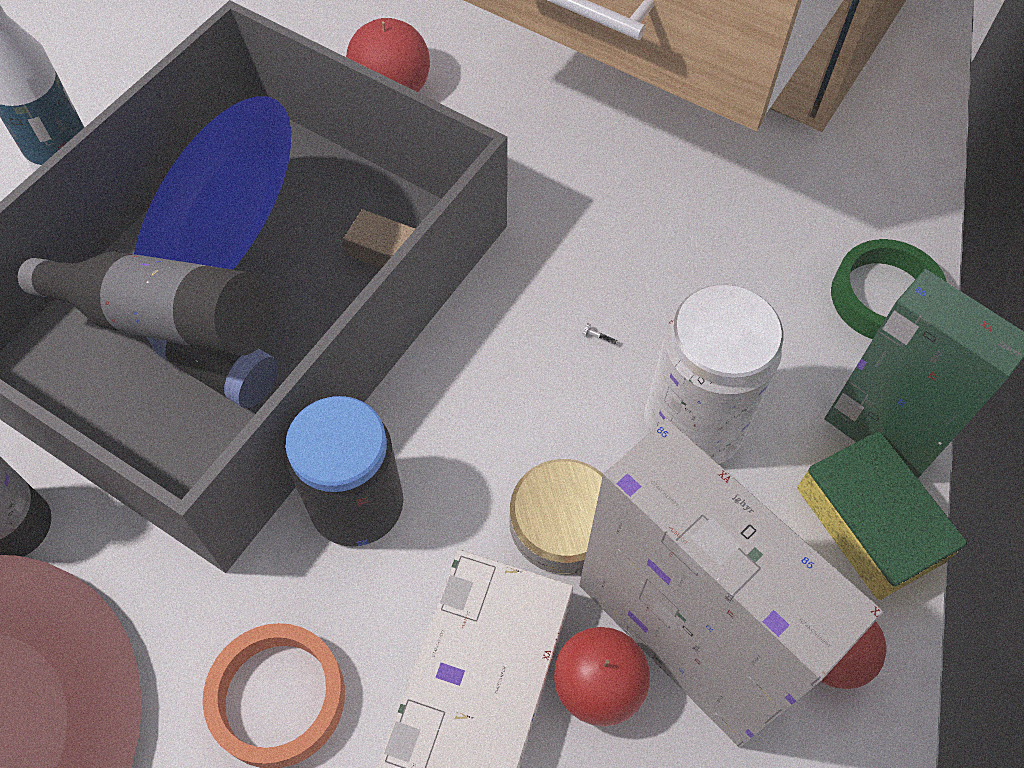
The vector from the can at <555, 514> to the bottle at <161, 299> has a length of 32.7 centimeters.
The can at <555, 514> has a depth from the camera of 76.4 centimeters.
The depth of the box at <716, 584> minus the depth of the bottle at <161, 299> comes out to -15.4 centimeters.
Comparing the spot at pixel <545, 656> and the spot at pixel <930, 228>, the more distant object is the spot at pixel <930, 228>.
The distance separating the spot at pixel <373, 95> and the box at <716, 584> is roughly 54.3 centimeters.
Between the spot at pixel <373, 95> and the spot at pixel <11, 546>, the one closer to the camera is the spot at pixel <11, 546>.
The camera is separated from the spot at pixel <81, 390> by 84.9 centimeters.
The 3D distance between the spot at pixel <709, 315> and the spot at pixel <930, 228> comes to 35.5 centimeters.
